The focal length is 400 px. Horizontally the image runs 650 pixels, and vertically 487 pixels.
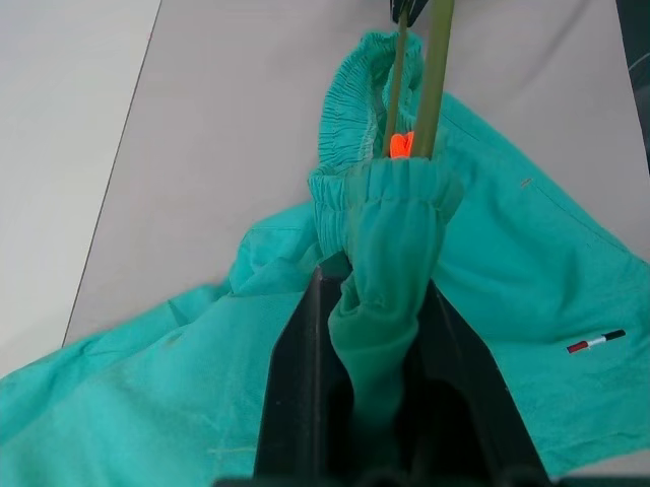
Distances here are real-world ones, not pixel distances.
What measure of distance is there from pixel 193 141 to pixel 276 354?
265mm

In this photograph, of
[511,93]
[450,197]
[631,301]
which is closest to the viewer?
[450,197]

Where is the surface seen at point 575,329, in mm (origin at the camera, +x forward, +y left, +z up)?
(216, -137, -45)

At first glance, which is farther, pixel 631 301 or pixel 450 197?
pixel 631 301

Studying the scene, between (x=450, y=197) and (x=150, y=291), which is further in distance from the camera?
(x=150, y=291)

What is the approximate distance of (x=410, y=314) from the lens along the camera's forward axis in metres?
0.063

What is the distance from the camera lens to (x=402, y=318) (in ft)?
0.203

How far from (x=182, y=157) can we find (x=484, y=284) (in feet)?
0.727

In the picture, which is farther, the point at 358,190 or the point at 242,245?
the point at 242,245

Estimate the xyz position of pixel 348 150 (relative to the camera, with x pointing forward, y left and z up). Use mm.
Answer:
(157, -10, 37)

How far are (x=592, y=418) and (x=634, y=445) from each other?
0.068 feet

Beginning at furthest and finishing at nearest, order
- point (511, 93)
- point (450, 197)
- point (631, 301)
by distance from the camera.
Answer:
point (511, 93)
point (631, 301)
point (450, 197)

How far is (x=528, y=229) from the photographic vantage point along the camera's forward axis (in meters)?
0.235

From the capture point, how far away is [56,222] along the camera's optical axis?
0.291 metres

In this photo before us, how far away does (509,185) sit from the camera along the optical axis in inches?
9.61

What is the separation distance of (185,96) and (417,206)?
0.294 m

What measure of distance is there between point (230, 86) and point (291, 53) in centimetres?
5.4

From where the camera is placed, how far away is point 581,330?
0.215 m

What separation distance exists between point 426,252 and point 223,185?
0.771 feet

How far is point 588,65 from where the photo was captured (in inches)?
10.61

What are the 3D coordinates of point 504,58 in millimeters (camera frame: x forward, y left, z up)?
(280, -128, 133)

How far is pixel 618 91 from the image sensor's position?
26.1 cm

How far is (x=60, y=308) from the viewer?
267mm
